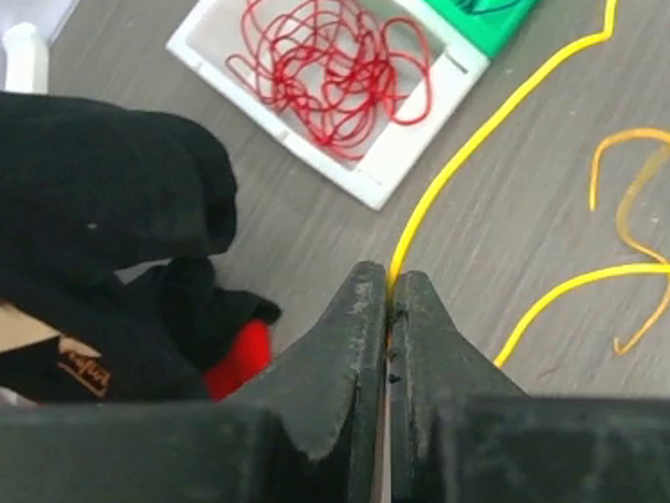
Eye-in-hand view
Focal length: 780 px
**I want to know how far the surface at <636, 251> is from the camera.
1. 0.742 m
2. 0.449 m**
2.

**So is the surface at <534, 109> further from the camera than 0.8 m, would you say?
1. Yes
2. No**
2.

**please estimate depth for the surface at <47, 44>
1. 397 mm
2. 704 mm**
2.

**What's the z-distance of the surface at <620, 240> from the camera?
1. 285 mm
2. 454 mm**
2.

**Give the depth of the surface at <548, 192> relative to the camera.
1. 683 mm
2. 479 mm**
2.

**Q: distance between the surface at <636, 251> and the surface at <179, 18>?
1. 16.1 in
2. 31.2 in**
1.

